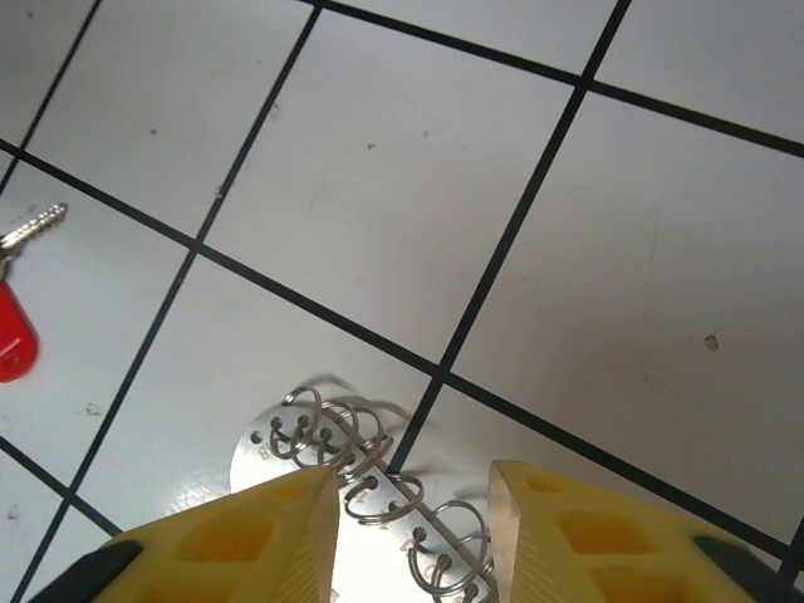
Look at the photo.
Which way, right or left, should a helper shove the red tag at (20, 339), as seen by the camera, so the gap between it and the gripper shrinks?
right
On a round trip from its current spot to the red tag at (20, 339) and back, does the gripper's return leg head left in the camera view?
no
